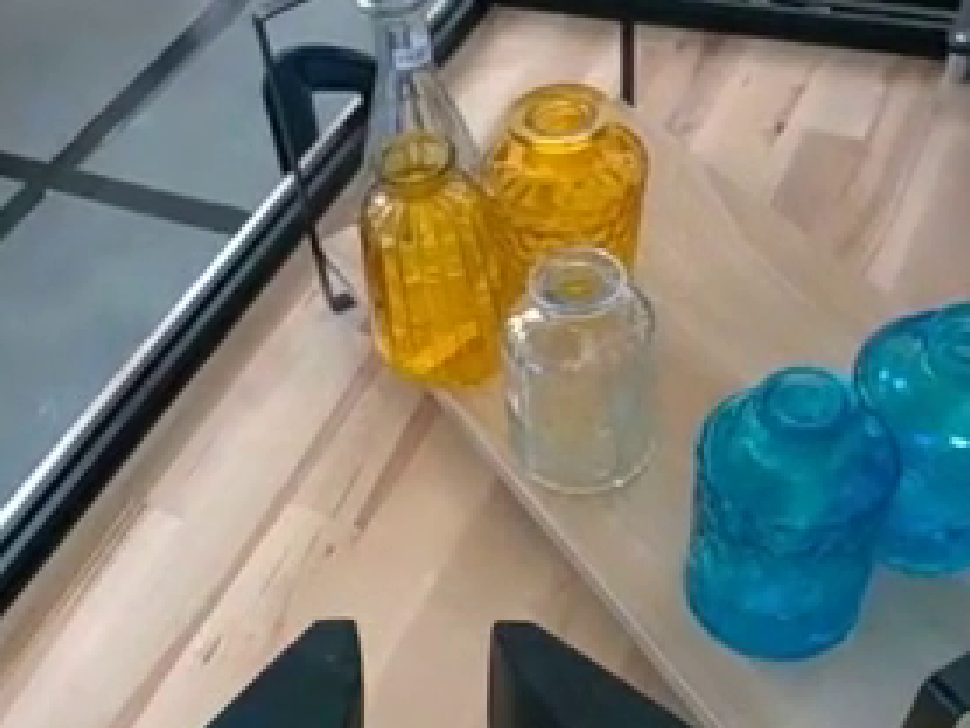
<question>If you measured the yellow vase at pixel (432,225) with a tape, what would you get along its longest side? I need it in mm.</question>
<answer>I'd say 115 millimeters.</answer>
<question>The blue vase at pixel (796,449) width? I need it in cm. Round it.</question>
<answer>It's about 6 centimeters across.</answer>
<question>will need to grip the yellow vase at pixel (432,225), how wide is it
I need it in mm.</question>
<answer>It's about 65 millimeters across.</answer>
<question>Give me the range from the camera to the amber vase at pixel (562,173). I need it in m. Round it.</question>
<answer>That's 0.48 meters.</answer>
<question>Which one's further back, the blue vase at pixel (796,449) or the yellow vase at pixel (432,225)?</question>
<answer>The yellow vase is the more distant one.</answer>
